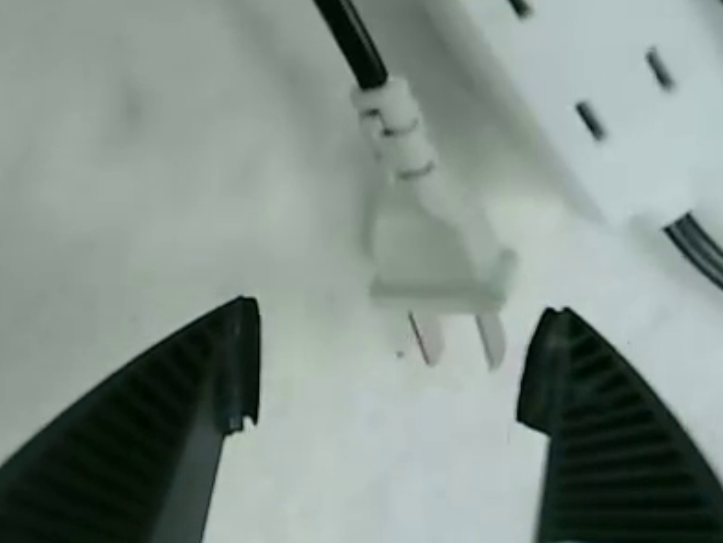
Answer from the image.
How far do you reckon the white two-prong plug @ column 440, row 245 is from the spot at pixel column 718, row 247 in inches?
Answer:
2 inches.
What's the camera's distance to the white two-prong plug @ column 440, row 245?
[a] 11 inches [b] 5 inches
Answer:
b
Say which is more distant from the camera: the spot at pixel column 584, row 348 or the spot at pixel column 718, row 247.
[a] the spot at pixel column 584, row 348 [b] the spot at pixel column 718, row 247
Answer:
b
